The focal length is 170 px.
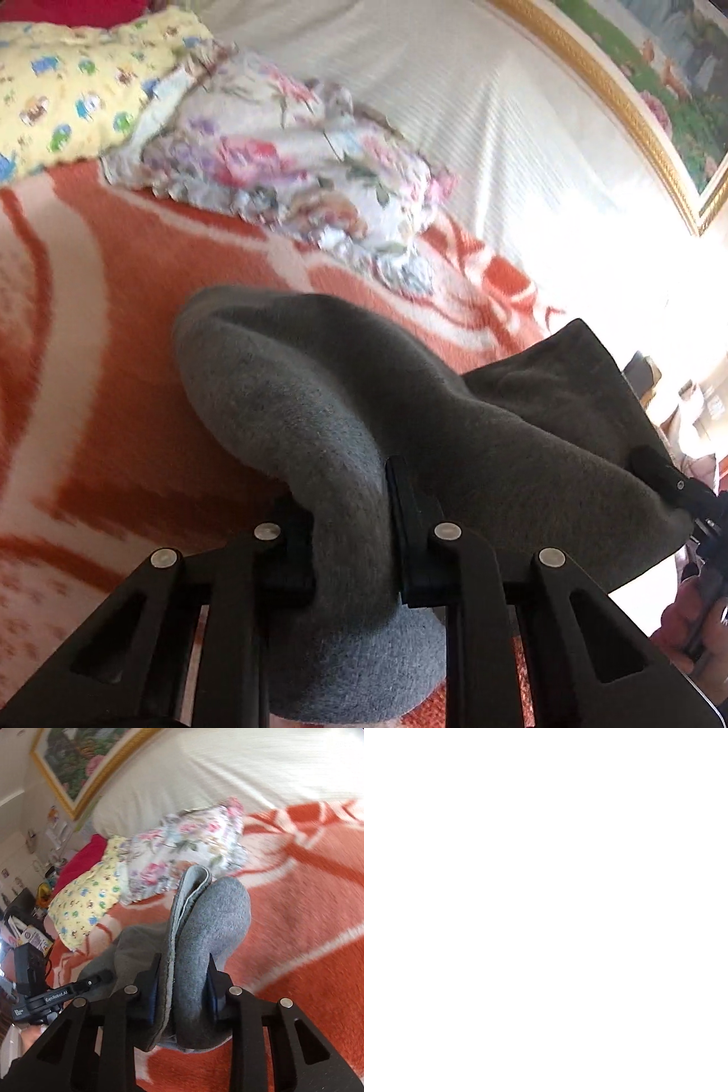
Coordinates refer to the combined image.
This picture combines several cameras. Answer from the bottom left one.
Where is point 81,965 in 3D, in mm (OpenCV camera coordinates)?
(-343, 188, 497)

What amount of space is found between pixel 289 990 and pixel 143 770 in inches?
28.60

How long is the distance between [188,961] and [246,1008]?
43mm

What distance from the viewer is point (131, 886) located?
60.5 centimetres

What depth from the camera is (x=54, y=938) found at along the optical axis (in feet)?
2.319

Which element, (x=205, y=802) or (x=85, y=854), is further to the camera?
(x=85, y=854)

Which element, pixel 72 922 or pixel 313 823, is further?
pixel 72 922

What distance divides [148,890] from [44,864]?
257.5 centimetres

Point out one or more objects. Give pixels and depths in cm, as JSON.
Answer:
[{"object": "white padded headboard", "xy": [239, 769], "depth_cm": 36.4}, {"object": "pants", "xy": [211, 930], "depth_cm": 10.8}]

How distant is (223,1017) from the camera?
2.60 inches

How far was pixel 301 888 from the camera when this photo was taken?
0.852 ft

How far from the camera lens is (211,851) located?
0.434 meters

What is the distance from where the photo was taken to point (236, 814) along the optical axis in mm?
469

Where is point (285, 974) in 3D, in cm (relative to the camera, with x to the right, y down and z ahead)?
(13.8, 8.6, 18.8)

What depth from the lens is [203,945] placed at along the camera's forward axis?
102mm

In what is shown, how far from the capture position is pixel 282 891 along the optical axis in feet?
0.944

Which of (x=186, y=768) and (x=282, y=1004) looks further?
(x=186, y=768)

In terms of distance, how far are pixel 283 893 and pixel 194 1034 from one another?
295 millimetres
